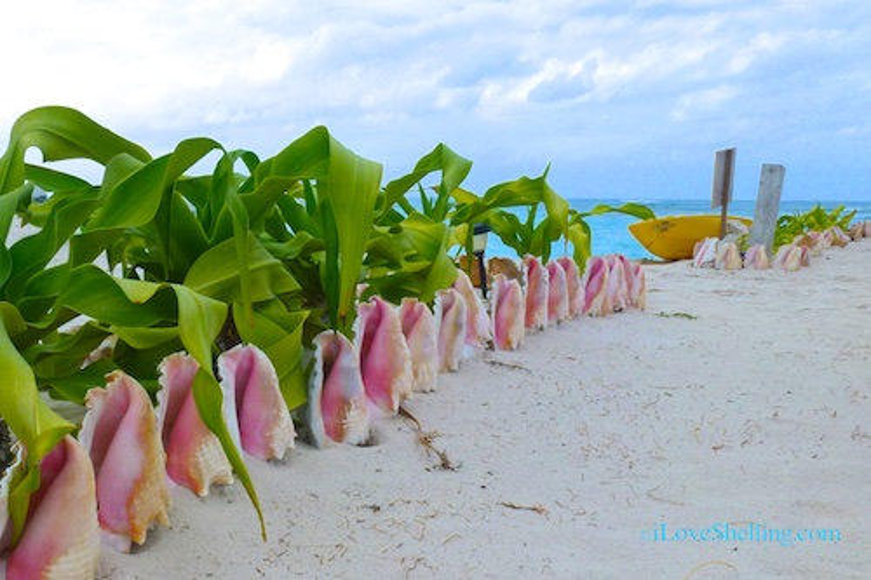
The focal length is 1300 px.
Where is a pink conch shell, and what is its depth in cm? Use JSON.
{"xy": [126, 460], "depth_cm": 161.8}
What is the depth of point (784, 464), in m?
2.041
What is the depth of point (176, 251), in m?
1.996
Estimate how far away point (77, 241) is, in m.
1.767
